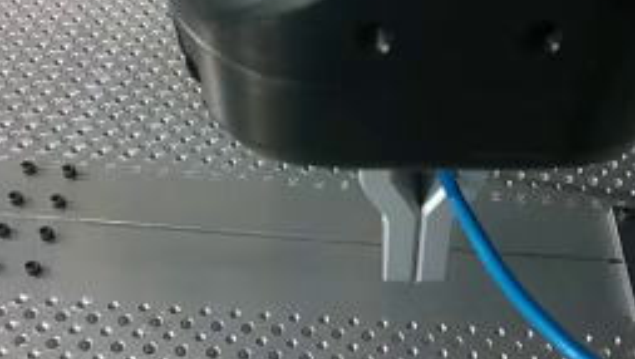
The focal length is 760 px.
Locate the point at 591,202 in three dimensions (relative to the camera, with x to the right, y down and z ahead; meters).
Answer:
(0.215, 0.018, 0.591)

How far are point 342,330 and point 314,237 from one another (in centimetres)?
8.1

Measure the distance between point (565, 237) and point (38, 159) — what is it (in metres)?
0.404

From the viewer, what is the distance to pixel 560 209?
58.4cm

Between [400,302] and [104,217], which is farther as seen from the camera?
[104,217]

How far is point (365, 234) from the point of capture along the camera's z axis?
0.559 meters

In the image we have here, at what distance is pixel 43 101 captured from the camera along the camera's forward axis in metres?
0.640

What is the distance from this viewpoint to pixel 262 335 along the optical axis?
0.498 m

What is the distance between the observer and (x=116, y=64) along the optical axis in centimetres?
67.7

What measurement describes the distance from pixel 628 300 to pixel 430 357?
15.5cm

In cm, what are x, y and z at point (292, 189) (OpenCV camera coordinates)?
(-1.9, 0.8, 58.7)

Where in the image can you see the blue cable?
[573, 355]

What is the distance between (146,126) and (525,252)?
31.4cm

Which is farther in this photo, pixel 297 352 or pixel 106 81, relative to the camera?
pixel 106 81

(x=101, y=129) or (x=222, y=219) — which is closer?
(x=222, y=219)

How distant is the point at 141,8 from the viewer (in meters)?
0.731

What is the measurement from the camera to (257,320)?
0.506 metres

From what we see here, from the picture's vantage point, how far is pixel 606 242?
0.563 metres
